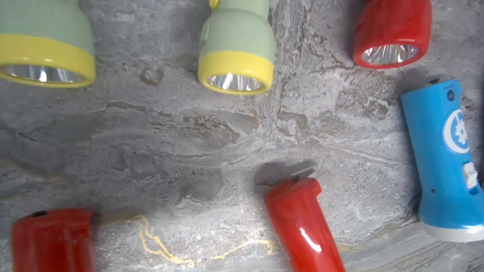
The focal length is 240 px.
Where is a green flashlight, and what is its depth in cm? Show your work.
Pixel: (236, 68)
Edge pixels: (202, 28), (272, 32)
Span in the image = √((272 - 202)² + (32 - 28)²) = 70 px
Physical span ≈ 3.9 cm
Depth = focal length × physical span / span in the image = 240 × 3.9 / 70 = 13.4 cm
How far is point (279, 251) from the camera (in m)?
0.19
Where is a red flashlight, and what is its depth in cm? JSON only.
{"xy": [392, 36], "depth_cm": 15.2}
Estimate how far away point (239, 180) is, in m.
0.18
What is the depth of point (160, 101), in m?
0.16
